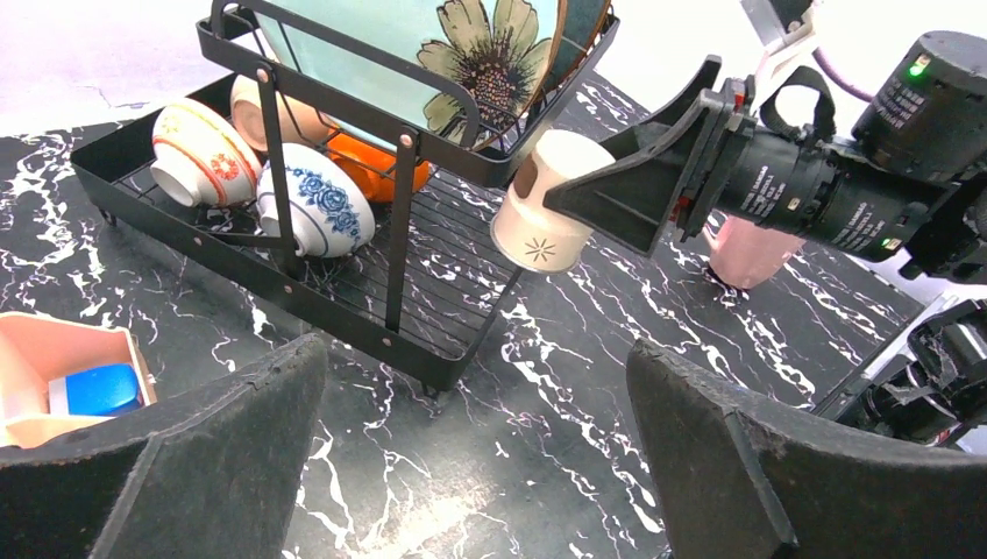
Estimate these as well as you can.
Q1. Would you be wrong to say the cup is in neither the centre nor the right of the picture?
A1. no

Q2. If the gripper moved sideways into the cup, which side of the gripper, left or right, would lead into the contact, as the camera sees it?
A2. left

